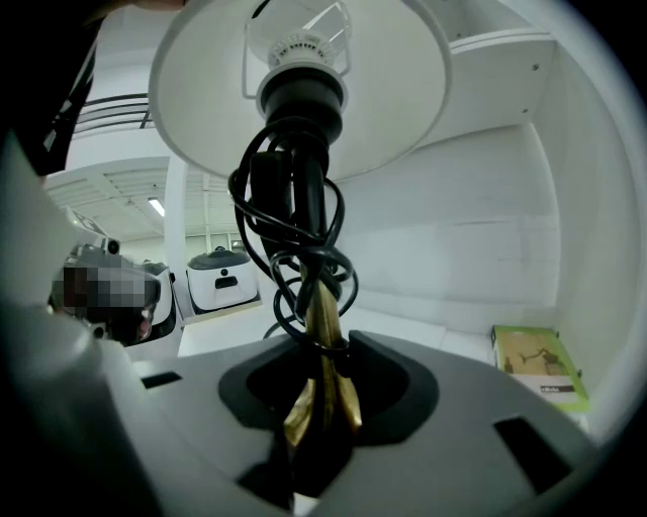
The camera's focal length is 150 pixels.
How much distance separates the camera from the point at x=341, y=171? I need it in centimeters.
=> ~48.5 cm
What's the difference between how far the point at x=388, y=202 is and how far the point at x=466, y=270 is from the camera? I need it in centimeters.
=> ~14.2 cm
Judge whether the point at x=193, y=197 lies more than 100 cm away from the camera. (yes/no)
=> yes
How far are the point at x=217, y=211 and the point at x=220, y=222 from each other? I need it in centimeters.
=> ~72.4 cm
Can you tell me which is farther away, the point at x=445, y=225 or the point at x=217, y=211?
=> the point at x=217, y=211
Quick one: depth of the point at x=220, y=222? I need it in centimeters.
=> ~406.4 cm
